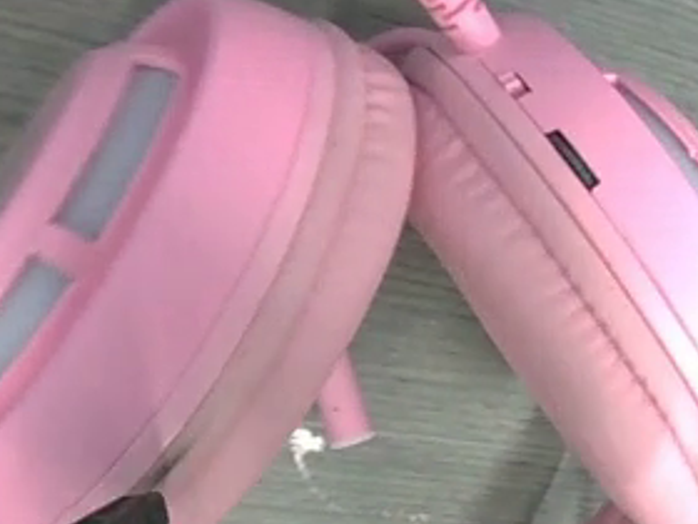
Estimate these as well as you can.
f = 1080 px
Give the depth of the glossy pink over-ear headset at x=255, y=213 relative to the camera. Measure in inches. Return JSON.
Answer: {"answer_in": 6.3}
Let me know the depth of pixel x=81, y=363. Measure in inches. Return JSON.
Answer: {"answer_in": 6.4}
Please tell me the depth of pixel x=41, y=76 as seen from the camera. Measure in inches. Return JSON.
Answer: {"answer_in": 9.3}
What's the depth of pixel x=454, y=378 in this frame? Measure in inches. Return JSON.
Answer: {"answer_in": 10.6}
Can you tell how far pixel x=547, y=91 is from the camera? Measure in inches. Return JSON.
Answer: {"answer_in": 7.7}
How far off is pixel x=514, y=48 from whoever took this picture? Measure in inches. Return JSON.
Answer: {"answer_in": 7.9}
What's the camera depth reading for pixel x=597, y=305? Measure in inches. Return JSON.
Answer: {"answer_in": 7.3}
